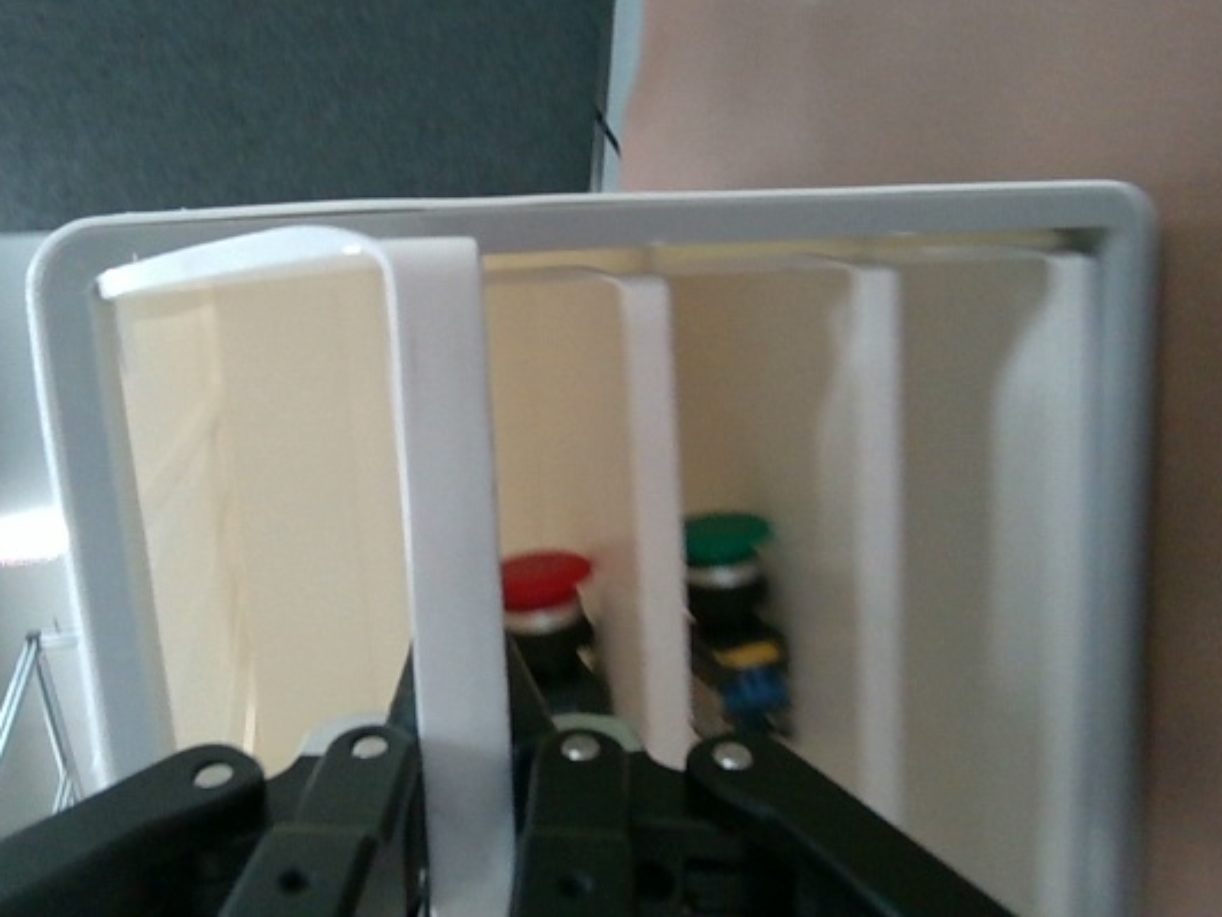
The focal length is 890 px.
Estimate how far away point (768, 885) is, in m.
0.095
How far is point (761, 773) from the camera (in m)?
0.108
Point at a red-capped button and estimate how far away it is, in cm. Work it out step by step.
Location: (538, 578)
Endpoints: (547, 550), (547, 607)
Size in the image = 607 − 550 = 57 px
Physical size ≈ 2.0 cm
Distance = focal length × physical size ÷ size in the image = 890 × 2.0 ÷ 57 = 31.2 cm
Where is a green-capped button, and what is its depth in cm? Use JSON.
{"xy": [722, 536], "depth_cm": 31.0}
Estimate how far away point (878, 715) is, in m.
0.254
